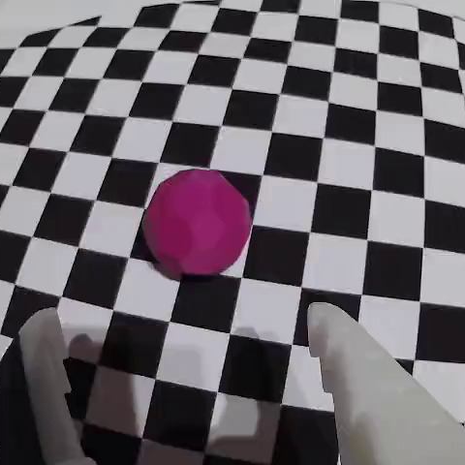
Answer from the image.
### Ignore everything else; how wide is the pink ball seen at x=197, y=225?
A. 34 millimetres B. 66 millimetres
A

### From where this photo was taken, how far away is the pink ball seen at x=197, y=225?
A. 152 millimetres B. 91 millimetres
A

